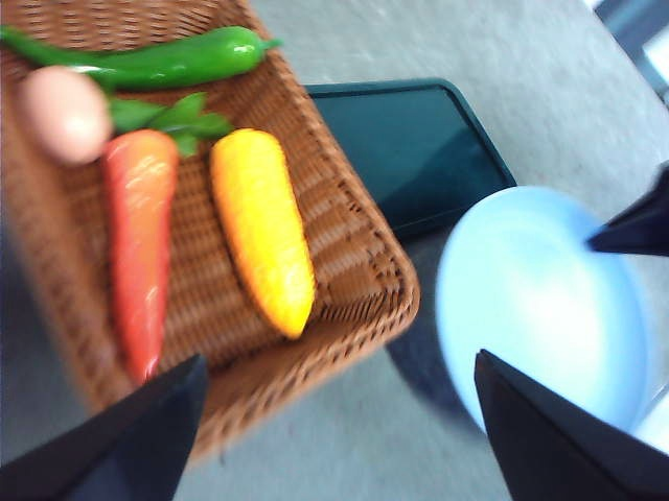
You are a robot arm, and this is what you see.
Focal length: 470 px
Query: In order to align with the pale pinkish round fruit at x=63, y=112, should the arm translate left or right?
Result: left
Query: In order to align with the corn at x=261, y=241, should the arm translate left or right?
Result: left
Query: In order to align with the carrot at x=139, y=251, should the arm translate left or right?
Result: left
Query: In order to align with the basket at x=360, y=261, should the arm translate left or right?
Result: right
Query: In order to align with the green pepper at x=157, y=61, should the arm translate left or right?
Result: left
Query: In order to align with the flat black tray at x=413, y=152, should the arm translate left or right?
Result: right
